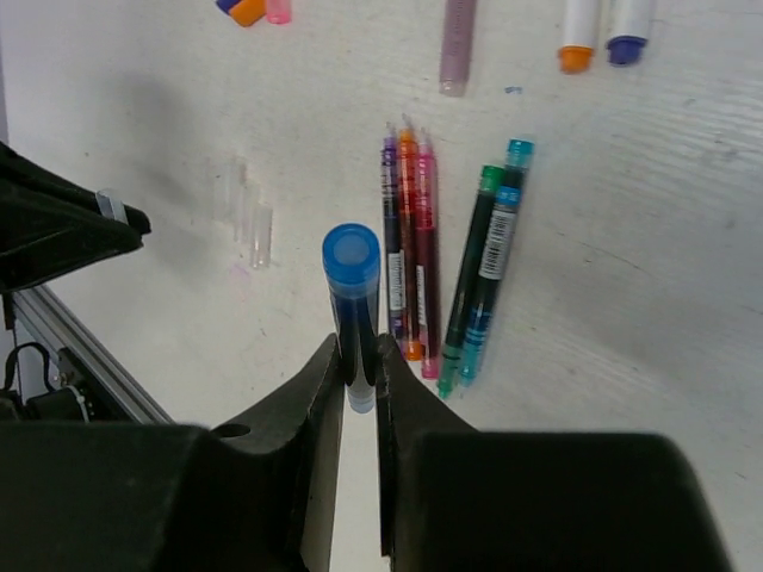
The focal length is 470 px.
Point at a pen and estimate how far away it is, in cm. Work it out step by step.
Pixel: (496, 250)
Edges: (465, 385), (521, 141)
Size in the image = √((521 − 465)² + (385 − 141)²) = 250 px
Physical size ≈ 11.4 cm
Depth = focal length × physical size / size in the image = 470 × 11.4 / 250 = 21.4 cm
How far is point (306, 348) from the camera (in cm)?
30.7
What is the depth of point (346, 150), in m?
0.26
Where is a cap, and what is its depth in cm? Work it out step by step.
Pixel: (624, 48)
Edges: (609, 51), (641, 51)
Size in the image = 641 − 609 = 32 px
Physical size ≈ 1.1 cm
Depth = focal length × physical size / size in the image = 470 × 1.1 / 32 = 16.2 cm
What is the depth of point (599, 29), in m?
0.17
